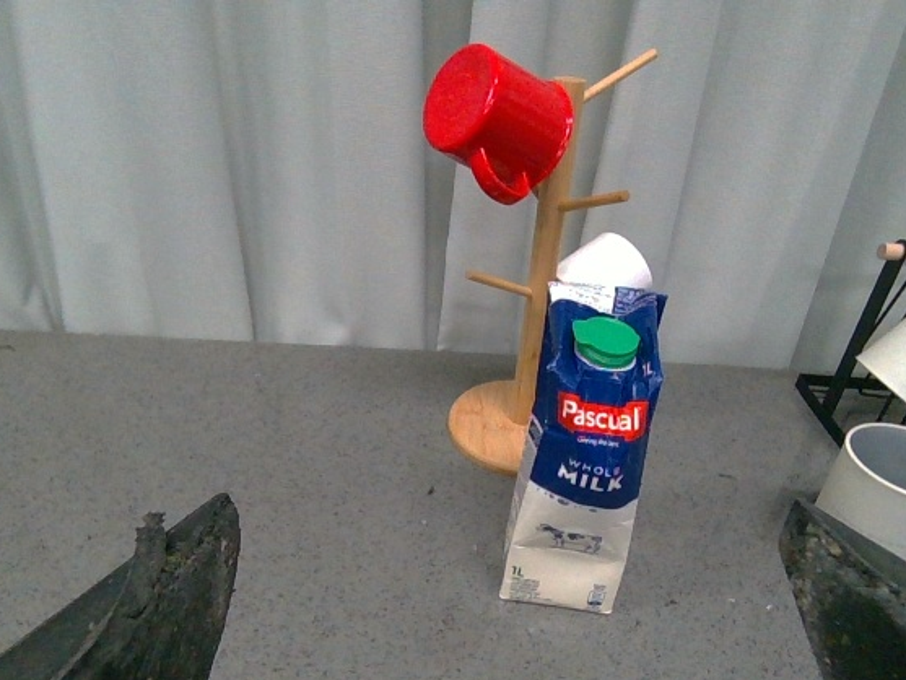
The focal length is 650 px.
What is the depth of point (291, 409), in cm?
59.9
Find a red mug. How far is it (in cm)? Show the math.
Position in the image: (501, 121)
Endpoints: (441, 68), (554, 165)
Size in the image = sqrt((554 - 441)^2 + (165 - 68)^2) = 149 px
Physical size ≈ 9.3 cm
Depth = focal length * physical size / size in the image = 650 * 9.3 / 149 = 40.6 cm
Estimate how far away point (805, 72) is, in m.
0.551
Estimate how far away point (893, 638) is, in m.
0.077
